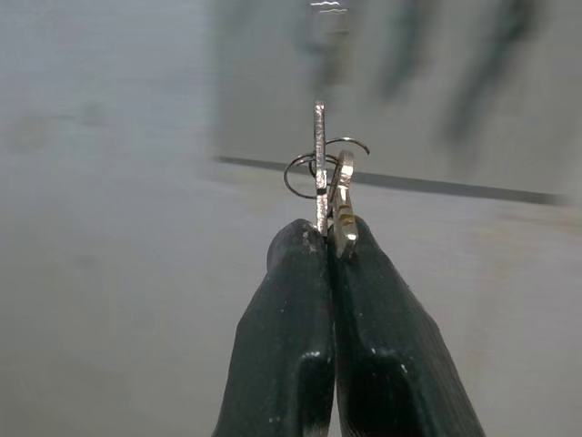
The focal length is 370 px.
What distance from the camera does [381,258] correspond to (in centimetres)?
7.5

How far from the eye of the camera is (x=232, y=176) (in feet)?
1.161

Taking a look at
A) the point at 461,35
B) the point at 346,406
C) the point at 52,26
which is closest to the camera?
the point at 346,406

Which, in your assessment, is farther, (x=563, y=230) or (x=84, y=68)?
(x=84, y=68)

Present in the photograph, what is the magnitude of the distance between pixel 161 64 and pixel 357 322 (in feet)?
1.107

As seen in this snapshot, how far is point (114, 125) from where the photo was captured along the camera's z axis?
1.237ft

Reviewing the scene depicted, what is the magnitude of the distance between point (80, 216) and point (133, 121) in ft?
0.519

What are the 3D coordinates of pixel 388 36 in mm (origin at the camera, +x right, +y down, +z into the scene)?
(71, -128, 263)

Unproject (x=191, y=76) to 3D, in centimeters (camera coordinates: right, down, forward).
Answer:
(-8.9, -12.3, 32.8)

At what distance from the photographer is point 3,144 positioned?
44.2 centimetres

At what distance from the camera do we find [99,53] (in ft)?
1.148

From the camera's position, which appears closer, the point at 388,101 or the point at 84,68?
the point at 388,101

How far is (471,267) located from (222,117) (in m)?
0.254

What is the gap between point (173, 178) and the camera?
37.9 centimetres

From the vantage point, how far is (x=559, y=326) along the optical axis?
0.306 m

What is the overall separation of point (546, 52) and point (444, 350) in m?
0.256

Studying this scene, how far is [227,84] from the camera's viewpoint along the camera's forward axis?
31.8 centimetres

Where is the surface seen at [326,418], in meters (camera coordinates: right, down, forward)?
(0.006, 0.035, 0.062)

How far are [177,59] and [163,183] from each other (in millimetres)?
126

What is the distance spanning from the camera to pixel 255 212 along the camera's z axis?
0.361 m

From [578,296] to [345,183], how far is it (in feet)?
0.995

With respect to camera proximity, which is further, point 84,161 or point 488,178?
point 84,161

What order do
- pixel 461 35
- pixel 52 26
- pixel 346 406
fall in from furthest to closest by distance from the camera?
pixel 52 26 → pixel 461 35 → pixel 346 406
